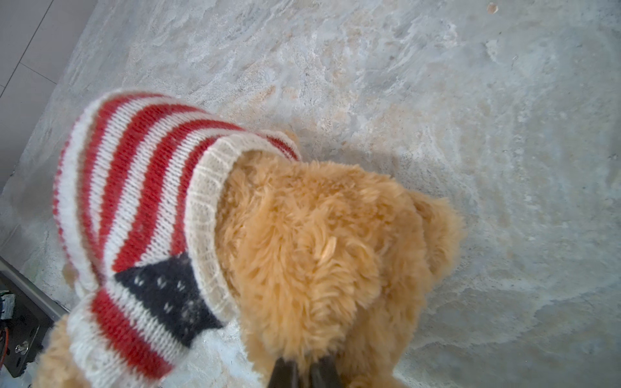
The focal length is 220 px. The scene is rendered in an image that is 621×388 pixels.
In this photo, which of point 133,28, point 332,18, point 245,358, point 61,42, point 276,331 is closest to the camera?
point 276,331

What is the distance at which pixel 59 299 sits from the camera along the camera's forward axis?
30.5cm

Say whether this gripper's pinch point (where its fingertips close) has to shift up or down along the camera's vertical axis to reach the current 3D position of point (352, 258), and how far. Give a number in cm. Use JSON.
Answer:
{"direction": "up", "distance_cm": 3.4}

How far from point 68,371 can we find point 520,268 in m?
0.25

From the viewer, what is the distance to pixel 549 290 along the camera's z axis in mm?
140

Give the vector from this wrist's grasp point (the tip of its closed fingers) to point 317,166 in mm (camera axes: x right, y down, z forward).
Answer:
(9, -68, 4)

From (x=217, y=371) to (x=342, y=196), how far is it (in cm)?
20.7

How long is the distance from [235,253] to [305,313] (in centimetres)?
3.7

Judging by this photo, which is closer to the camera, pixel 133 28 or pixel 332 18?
pixel 332 18

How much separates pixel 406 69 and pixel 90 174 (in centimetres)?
25.2

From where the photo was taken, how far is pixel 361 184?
0.09m

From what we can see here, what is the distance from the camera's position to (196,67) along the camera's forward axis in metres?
0.32

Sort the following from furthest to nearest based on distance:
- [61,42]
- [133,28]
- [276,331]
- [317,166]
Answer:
[61,42] > [133,28] > [317,166] > [276,331]

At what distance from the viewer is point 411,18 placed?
0.22 meters

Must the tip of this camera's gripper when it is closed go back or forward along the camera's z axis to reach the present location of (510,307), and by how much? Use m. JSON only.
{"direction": "forward", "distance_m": 0.050}

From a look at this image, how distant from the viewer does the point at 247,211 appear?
0.09 metres

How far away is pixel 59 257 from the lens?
0.33 m

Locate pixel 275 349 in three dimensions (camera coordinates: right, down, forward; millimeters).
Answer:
(-8, 43, 71)

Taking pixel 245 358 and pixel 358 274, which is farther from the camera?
pixel 245 358

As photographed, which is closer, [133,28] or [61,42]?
[133,28]

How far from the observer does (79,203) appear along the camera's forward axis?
0.342 ft

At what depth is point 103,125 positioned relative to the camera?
105 millimetres

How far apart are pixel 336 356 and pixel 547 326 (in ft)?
0.52

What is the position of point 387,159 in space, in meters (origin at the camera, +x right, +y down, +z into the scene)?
(0.079, -0.041, 0.194)

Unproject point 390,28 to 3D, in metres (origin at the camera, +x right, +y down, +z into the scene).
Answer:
(0.094, -0.174, 0.225)

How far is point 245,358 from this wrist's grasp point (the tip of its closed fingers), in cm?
13.4

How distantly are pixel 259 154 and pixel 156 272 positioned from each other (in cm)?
6.4
